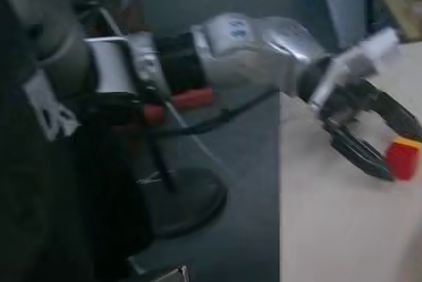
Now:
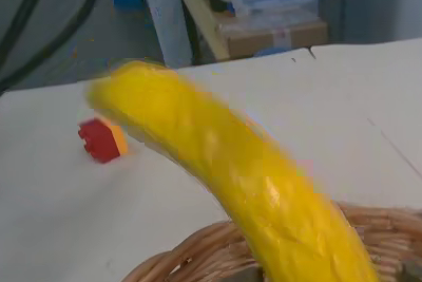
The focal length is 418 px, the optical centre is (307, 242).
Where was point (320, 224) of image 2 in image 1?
out of view
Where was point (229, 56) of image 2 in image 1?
[420, 35]
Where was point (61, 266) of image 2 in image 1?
[357, 175]
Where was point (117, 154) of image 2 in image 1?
hidden
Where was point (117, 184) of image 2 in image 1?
[381, 126]
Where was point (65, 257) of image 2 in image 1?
[358, 169]
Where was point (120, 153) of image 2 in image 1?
hidden
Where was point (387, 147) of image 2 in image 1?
out of view
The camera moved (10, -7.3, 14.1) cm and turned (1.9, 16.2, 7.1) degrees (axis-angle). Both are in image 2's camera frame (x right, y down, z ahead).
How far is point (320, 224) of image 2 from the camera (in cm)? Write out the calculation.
In image 1: out of view, so can't triangulate
Estimated depth ≈ 9.4 cm
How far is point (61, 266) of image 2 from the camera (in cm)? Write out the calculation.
In image 1: (357, 175)
Lens distortion: small
Corrected for the turn = (357, 175) rotated by (-1.9, -16.2, -7.1) degrees = (230, 190)
Disparity in x = 230 - 61 = 169 px
Pixels from centre = 230 - 307 = -77 px
Depth = (focal length * move right - pixels from centre * move ahead) / disparity = (418 * 10 - (-77) * 14.1) / 169 = (4180 - (-1085.7)) / 169 = 5265.7 / 169 = 31.2 cm
